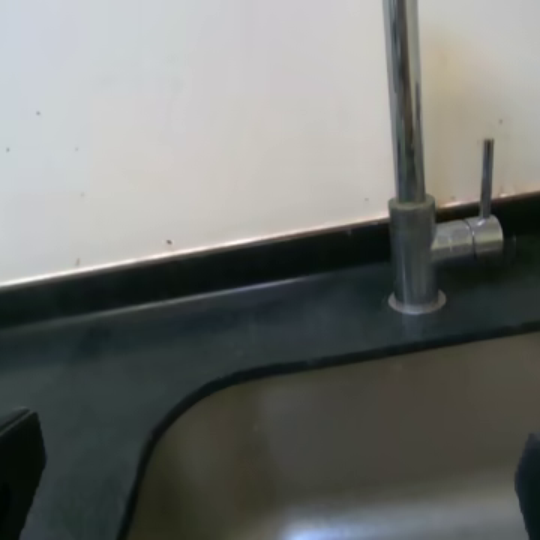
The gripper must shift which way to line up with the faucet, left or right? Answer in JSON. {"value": "right"}
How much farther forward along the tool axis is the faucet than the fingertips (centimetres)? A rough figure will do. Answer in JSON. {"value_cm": 29}
